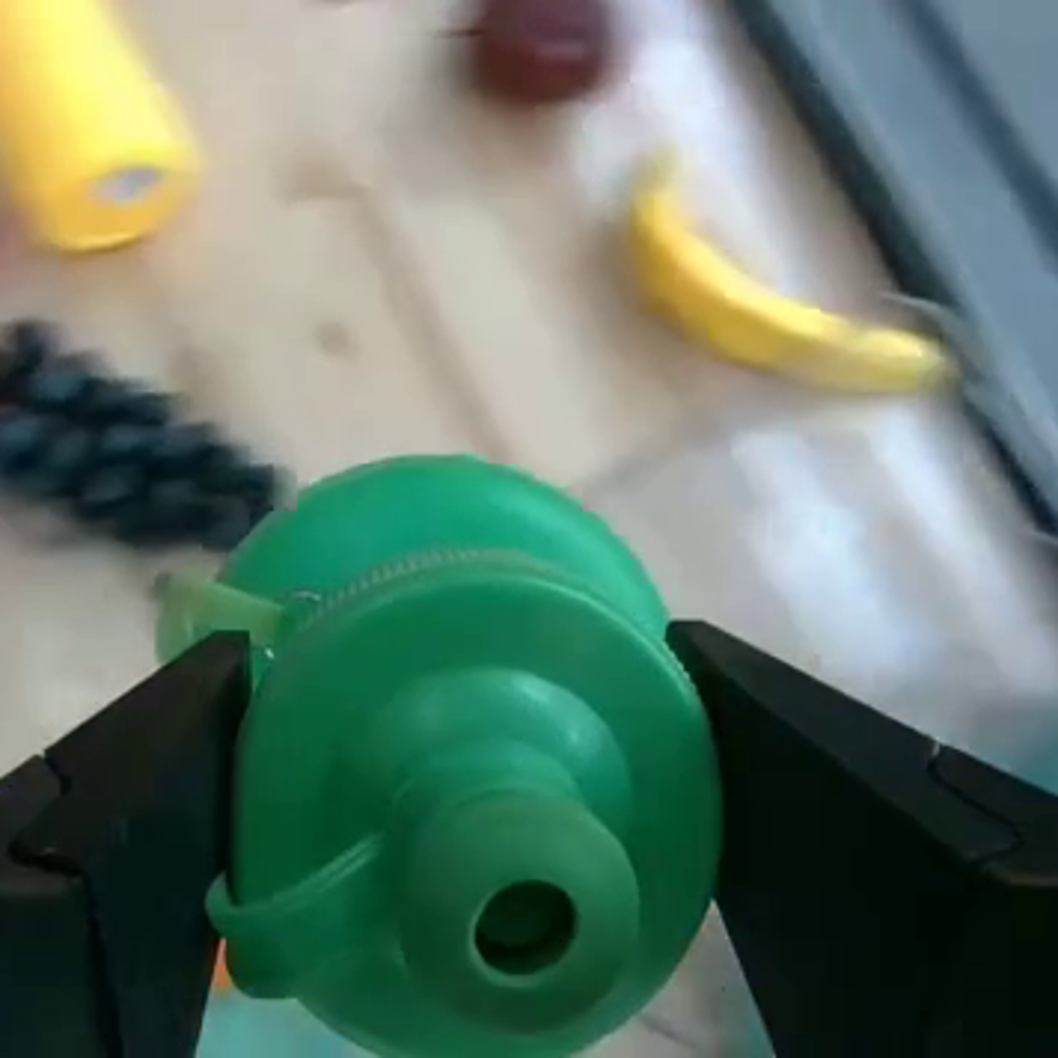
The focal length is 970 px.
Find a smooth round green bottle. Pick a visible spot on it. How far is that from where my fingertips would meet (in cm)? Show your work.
Where the fingertips would meet: at (483, 684), depth: about 10.9 cm
Smooth round green bottle: at (468, 780), depth: about 8.0 cm
Ahead = object depth - fingertip depth = 8.0 - 10.9 = -2.9 cm
Right of the fingertips: about -0.4 cm
Down from the fingertips: about 0.3 cm
Total distance = sqrt(ahead^2 + right^2 + down^2) = sqrt((-2.9)^2 + (-0.4)^2 + 0.3^2) = 2.9 cm
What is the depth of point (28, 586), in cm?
40.1
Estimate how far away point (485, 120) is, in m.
0.48
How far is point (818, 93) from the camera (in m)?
0.51
